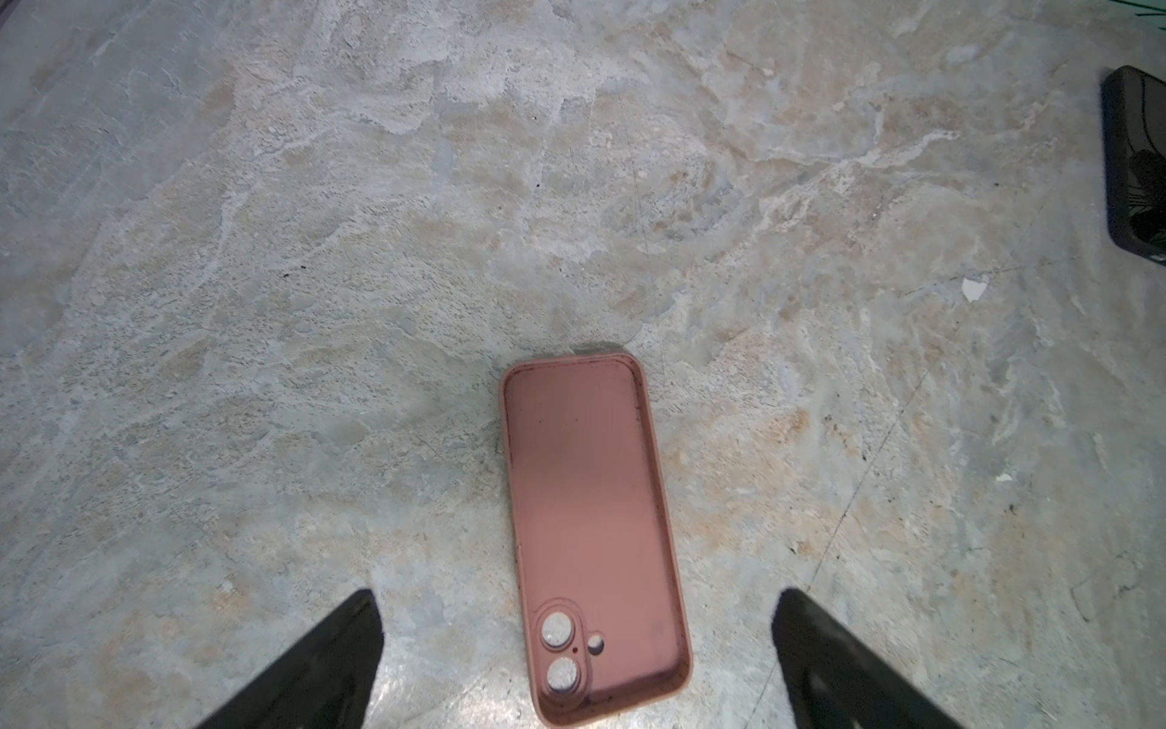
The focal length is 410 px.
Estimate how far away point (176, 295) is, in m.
0.188
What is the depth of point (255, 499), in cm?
17.8
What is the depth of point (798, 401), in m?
0.231
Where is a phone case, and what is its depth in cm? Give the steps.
Pixel: (593, 533)
Endpoints: (516, 548), (670, 527)
Apparent span = sqrt((670 - 516)^2 + (548 - 527)^2) = 155 px
True span ≈ 7.5 cm
Distance from the camera = focal length * true span / apparent span = 410 * 7.5 / 155 = 19.8 cm
